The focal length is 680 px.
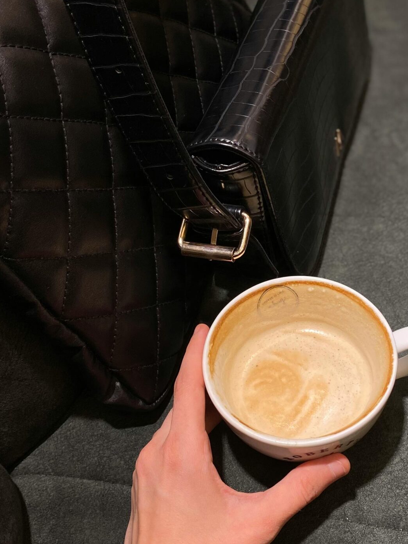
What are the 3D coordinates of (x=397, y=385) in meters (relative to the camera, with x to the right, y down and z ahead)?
(0.18, 0.10, 0.61)

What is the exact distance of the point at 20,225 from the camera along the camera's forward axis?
506 millimetres

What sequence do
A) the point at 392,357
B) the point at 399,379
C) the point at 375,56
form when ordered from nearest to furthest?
1. the point at 392,357
2. the point at 399,379
3. the point at 375,56

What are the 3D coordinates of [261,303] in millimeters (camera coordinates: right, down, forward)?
(47, 26, 556)

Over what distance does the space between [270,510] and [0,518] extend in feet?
0.72

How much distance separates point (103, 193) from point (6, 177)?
0.09 meters

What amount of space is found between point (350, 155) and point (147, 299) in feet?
1.12

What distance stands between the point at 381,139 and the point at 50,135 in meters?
0.44

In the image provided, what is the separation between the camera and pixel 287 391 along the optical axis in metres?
0.55

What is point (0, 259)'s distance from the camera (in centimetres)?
51

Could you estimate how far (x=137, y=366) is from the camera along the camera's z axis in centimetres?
60

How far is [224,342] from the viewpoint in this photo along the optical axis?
0.54 metres

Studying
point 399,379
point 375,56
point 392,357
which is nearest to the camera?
point 392,357

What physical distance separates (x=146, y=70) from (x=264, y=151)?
113 mm

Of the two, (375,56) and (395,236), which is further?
(375,56)

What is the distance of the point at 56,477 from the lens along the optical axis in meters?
0.62

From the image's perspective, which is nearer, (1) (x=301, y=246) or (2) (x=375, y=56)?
(1) (x=301, y=246)

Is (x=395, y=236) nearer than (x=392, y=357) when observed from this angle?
No

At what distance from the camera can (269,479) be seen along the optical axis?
0.56 metres

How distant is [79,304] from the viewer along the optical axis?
55cm

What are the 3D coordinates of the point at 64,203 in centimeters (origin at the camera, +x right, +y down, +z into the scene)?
(-11, -5, 53)

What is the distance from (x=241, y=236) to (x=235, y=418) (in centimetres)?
16

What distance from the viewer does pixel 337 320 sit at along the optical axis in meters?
0.56
